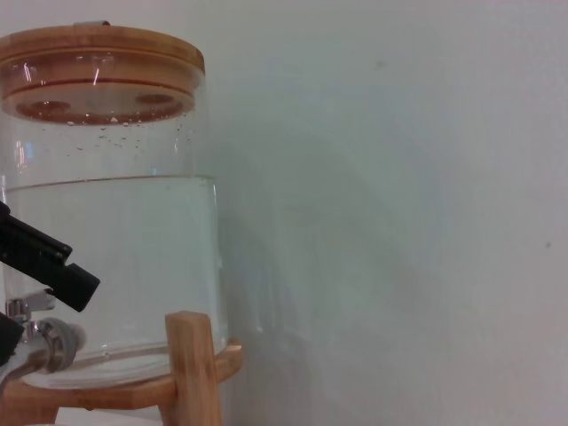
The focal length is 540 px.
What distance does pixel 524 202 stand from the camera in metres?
0.385

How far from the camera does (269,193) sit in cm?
48.5

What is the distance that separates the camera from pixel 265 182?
19.17 inches

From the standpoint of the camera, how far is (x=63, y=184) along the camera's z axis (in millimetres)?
342

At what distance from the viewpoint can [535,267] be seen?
1.260 ft

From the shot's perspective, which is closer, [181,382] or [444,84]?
[181,382]

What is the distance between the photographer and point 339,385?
1.519ft

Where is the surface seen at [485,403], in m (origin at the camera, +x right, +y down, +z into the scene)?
(0.146, 0.141, 0.406)

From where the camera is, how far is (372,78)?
1.423 ft

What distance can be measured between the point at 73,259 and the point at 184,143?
107mm

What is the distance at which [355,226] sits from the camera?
1.467ft

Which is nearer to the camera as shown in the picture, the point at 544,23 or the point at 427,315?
the point at 544,23

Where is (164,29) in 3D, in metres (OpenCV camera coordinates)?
(-0.126, -0.186, 0.542)

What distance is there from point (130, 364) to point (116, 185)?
0.380 feet

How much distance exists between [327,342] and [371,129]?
186 mm

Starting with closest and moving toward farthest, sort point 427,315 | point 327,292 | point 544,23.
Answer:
point 544,23, point 427,315, point 327,292

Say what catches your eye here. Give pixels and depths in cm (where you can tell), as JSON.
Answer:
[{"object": "clear water jug", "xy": [116, 267]}, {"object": "wooden lid", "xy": [98, 72], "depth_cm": 33.7}]

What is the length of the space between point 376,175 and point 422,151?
0.041 meters
